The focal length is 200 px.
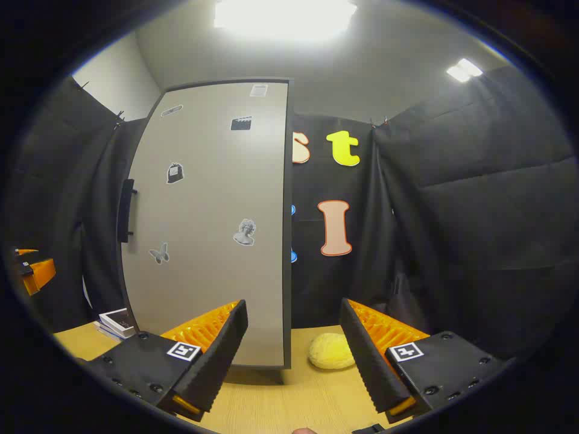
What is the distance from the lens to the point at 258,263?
33.0 cm

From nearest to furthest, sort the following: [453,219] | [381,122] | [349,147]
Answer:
[453,219]
[381,122]
[349,147]

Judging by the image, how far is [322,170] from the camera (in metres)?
1.071

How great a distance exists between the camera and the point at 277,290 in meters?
0.326

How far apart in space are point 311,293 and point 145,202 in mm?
948

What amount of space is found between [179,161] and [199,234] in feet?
0.588

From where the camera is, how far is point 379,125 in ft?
2.446

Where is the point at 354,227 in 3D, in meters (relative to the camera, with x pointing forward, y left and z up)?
(0.924, -0.324, -0.059)

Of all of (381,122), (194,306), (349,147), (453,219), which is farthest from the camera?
(349,147)

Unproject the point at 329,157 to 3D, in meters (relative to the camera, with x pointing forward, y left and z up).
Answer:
(1.079, -0.236, 0.406)

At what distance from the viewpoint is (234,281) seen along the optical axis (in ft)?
1.057

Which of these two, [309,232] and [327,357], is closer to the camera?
[327,357]

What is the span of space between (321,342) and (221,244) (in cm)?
38.7

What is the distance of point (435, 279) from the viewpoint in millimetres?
453

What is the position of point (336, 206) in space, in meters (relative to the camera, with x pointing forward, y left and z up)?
(1.016, -0.252, 0.065)

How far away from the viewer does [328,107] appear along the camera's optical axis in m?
1.094

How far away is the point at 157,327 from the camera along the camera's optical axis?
11.21 inches

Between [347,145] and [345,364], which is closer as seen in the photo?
[345,364]

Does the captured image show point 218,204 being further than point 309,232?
No

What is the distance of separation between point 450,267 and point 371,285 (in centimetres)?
39.9

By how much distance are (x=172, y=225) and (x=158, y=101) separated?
16.17 inches

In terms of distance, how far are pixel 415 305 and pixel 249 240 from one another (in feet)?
2.055

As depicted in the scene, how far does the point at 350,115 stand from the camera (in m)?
1.054
